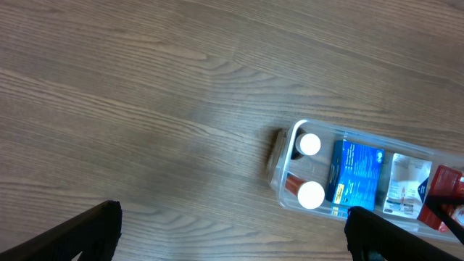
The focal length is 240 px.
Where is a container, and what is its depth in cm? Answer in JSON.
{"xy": [309, 167], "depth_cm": 43.6}
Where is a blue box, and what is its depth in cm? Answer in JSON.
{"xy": [357, 158], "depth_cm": 41.1}
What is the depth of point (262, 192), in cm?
42.4
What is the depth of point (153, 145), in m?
0.402
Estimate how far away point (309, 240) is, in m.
0.433
